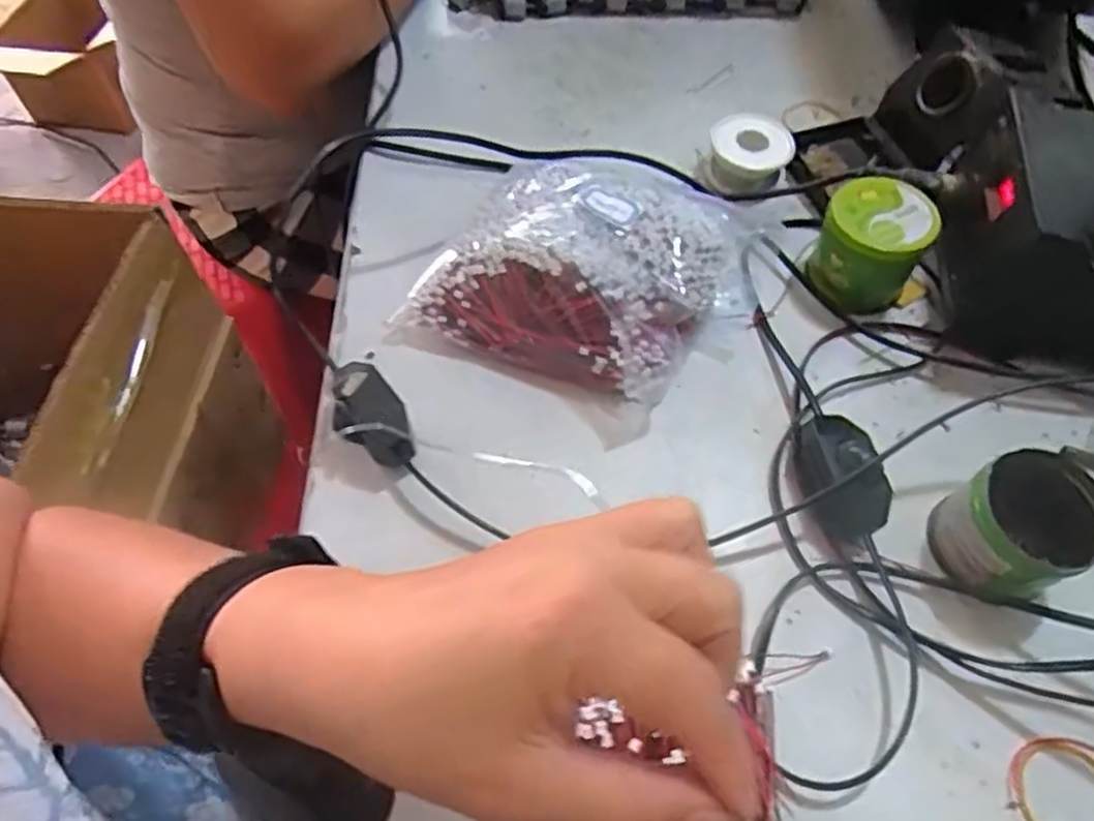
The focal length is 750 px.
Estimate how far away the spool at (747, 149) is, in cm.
49.0
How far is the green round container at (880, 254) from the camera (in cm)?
43.6
